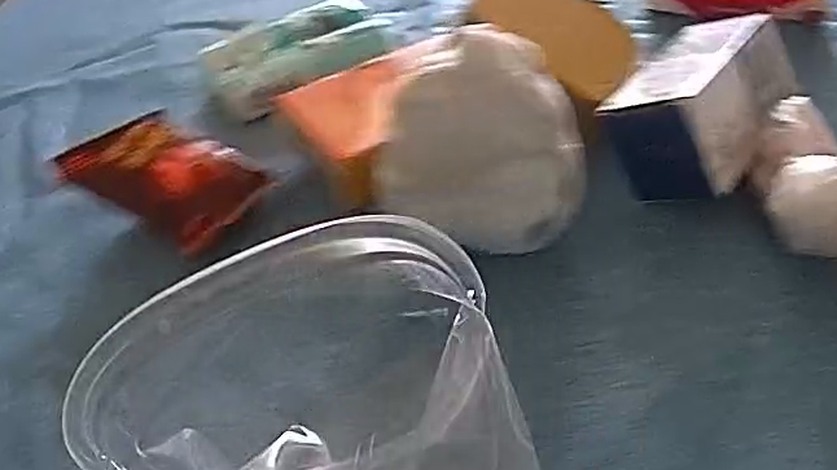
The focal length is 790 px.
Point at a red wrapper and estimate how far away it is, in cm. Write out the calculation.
Position in the image: (188, 184)
Opposite edges: (136, 214), (184, 132)
Apparent size = sqrt((184 - 136)**2 + (214 - 132)**2) = 95 px
True size ~ 3.3 cm
Depth = focal length * true size / apparent size = 790 * 3.3 / 95 = 27.4 cm
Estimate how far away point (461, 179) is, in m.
0.22
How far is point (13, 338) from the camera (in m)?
0.26
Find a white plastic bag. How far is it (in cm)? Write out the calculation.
Position in the image: (483, 156)
Opposite edges: (393, 107), (584, 173)
Apparent size = sqrt((584 - 393)**2 + (173 - 107)**2) = 202 px
True size ~ 5.8 cm
Depth = focal length * true size / apparent size = 790 * 5.8 / 202 = 22.7 cm
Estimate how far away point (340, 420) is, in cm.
12.0
